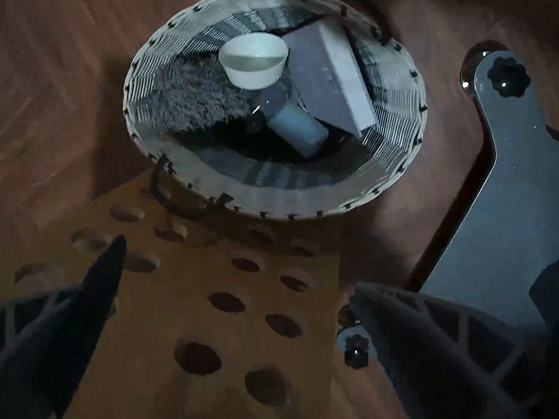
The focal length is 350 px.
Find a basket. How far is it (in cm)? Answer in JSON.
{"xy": [328, 186], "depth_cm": 54.7}
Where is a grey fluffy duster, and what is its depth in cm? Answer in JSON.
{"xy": [193, 96], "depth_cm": 55.2}
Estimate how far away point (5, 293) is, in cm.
38.5
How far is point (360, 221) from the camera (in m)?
0.81
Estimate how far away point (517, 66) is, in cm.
49.9
